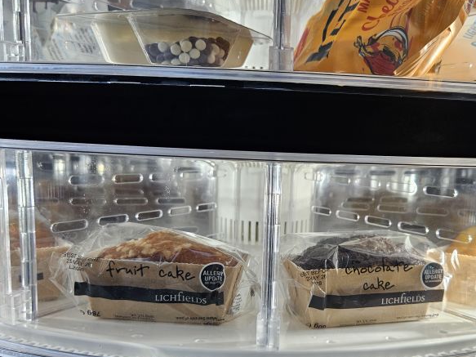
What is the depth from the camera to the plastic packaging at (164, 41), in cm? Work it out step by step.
Edges: (74, 29), (267, 37)
Actual size parallel to the image plane ≈ 12.8 cm
Size in the image = √((267 - 74)² + (37 - 29)²) = 193 px
Focal length ≈ 540 px
Depth = focal length × actual size / size in the image = 540 × 12.8 / 193 = 35.8 cm
